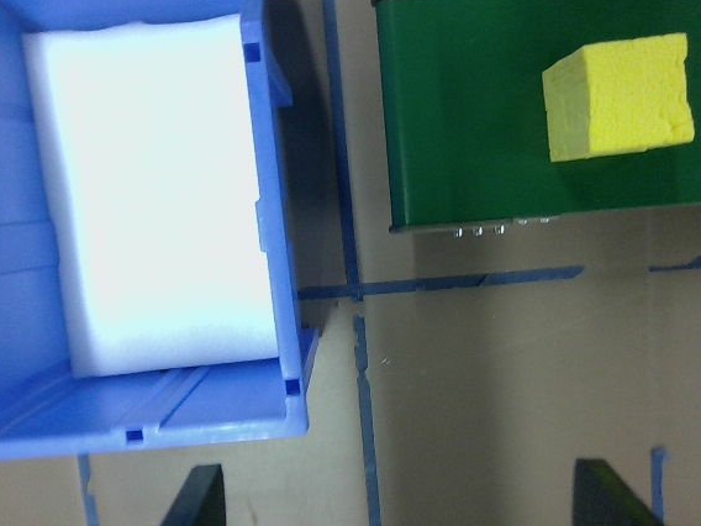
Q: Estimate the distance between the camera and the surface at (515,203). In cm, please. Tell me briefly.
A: Somewhere near 37.8 cm.
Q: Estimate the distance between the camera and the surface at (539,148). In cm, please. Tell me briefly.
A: Somewhere near 37.5 cm.
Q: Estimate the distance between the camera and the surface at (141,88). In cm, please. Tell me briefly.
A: Somewhere near 41.0 cm.
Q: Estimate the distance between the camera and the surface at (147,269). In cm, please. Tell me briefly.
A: Somewhere near 42.3 cm.
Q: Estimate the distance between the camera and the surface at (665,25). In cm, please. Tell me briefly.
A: Somewhere near 36.5 cm.
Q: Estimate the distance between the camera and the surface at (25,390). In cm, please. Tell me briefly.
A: Somewhere near 37.4 cm.
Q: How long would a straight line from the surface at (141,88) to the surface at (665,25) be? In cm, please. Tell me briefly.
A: Looks like 35.5 cm.
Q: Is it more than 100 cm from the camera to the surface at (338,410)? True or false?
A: False.
